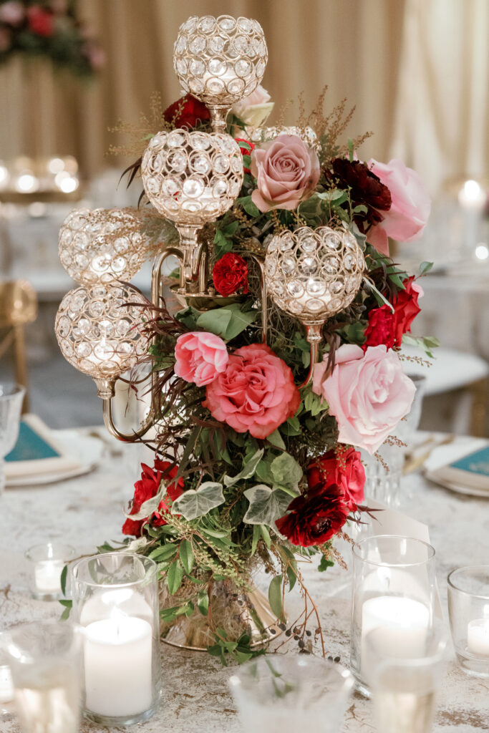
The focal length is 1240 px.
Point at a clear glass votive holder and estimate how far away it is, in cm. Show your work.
Pixel: (118, 637)
Edges: (114, 552), (124, 725)
Size in the image = √((124 − 114)² + (725 − 552)²) = 173 px
Actual size ≈ 16.7 cm
Depth = focal length × actual size / size in the image = 1240 × 16.7 / 173 = 119.7 cm
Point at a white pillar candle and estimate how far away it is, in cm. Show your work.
Pixel: (118, 666)
Edges: (117, 716), (119, 614)
Size in the image = √((119 − 117)² + (716 − 614)²) = 102 px
Actual size ≈ 9.8 cm
Depth = focal length × actual size / size in the image = 1240 × 9.8 / 102 = 119.1 cm
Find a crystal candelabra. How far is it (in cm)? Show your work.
Pixel: (190, 206)
Edges: (105, 423), (261, 30)
Size in the image = √((261 − 105)² + (423 − 30)²) = 423 px
Actual size ≈ 43.0 cm
Depth = focal length × actual size / size in the image = 1240 × 43.0 / 423 = 126.1 cm
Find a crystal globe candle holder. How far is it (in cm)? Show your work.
Pixel: (220, 61)
Edges: (215, 129), (223, 16)
Size in the image = √((223 − 215)² + (129 − 16)²) = 113 px
Actual size ≈ 11.7 cm
Depth = focal length × actual size / size in the image = 1240 × 11.7 / 113 = 128.4 cm
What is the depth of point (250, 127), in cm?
141.8
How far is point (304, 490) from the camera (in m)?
1.299
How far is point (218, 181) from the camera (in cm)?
122.6
